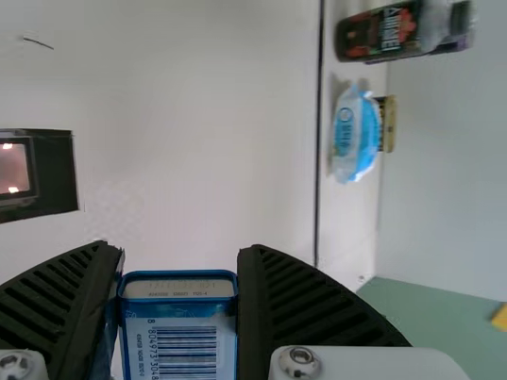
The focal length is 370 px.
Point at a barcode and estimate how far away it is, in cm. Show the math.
Position in the image: (187, 348)
Opposite edges: (158, 359), (216, 358)
Size in pixels = √((216 - 158)² + (359 - 358)²) = 58 px
Actual size ≈ 1.8 cm
Distance = focal length · actual size / size in pixels = 370 · 1.8 / 58 = 11.5 cm
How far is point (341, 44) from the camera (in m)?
0.550
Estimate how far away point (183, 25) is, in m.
0.331
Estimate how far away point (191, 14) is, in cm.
33.6
